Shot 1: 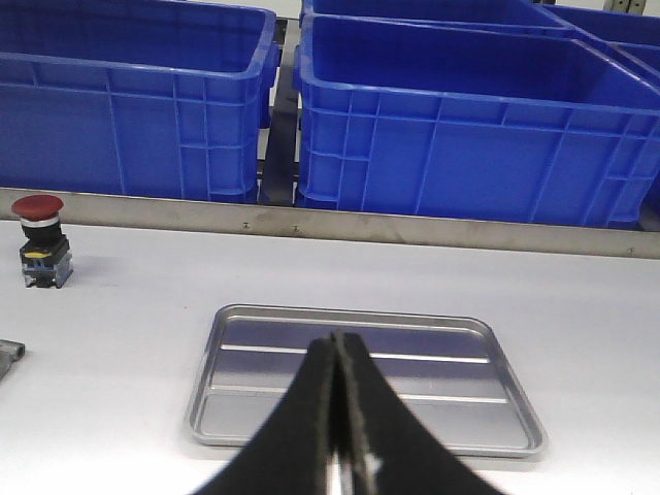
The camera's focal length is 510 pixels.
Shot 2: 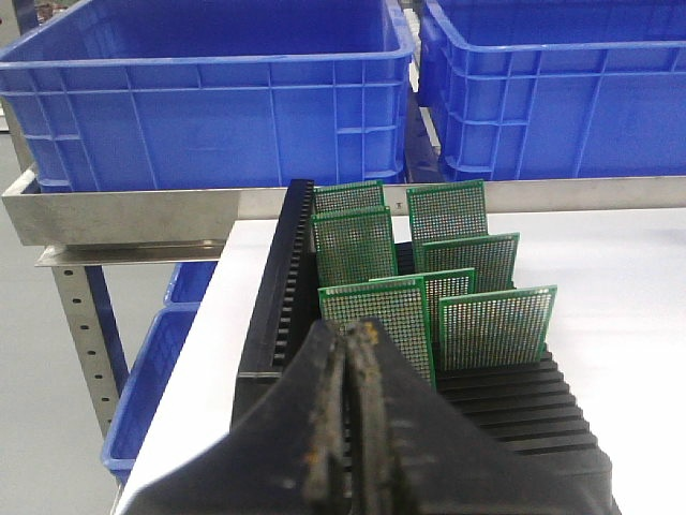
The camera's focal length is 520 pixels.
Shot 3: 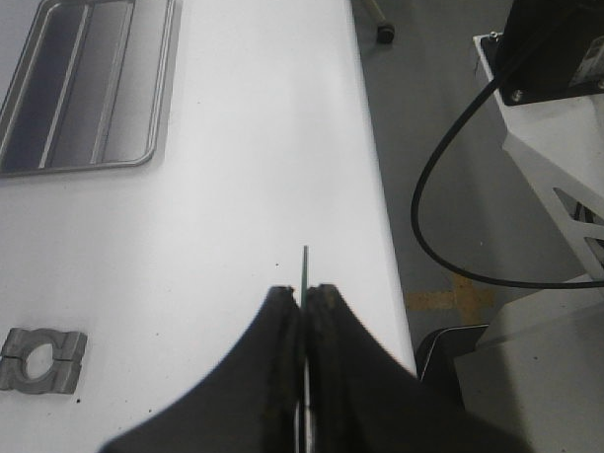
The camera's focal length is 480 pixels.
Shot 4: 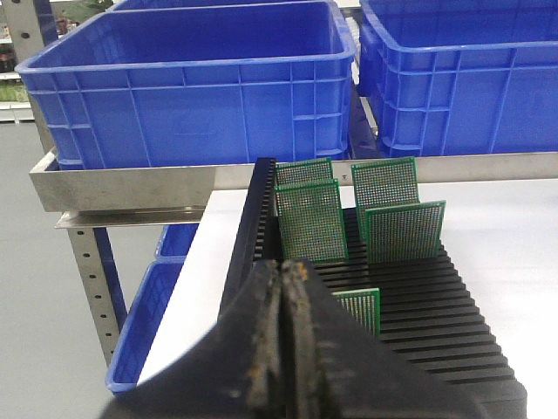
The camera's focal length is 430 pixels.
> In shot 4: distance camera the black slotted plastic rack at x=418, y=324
12.2 inches.
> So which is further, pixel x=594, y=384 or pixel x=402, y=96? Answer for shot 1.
Pixel x=402, y=96.
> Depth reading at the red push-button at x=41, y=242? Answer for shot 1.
17.3 inches.
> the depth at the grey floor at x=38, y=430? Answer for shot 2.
50.4 inches.
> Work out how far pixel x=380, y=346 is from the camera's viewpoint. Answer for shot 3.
3.6 inches.
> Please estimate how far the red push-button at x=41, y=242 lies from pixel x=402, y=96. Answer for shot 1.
14.1 inches.
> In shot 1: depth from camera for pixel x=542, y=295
20.4 inches.
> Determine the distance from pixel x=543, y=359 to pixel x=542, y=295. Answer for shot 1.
4.2 inches.
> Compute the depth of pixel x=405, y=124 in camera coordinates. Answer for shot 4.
22.3 inches.
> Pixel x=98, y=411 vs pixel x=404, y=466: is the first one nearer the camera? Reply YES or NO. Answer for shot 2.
NO.
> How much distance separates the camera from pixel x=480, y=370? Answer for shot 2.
12.8 inches.
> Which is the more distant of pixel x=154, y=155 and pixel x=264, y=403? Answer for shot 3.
Pixel x=154, y=155.
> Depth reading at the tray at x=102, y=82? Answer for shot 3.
17.8 inches.
